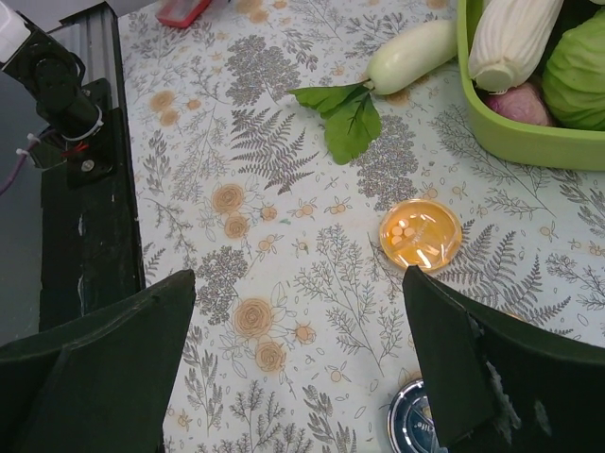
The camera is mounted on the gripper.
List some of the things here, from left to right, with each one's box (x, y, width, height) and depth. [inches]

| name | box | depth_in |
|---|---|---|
| white radish | [364, 20, 93, 75] | 16.0 |
| orange plastic lid | [380, 199, 82, 73] | 13.9 |
| blue metal can | [388, 379, 59, 74] | 11.3 |
| green plastic bin | [458, 0, 147, 171] | 13.1 |
| green cabbage | [543, 9, 62, 122] | 11.4 |

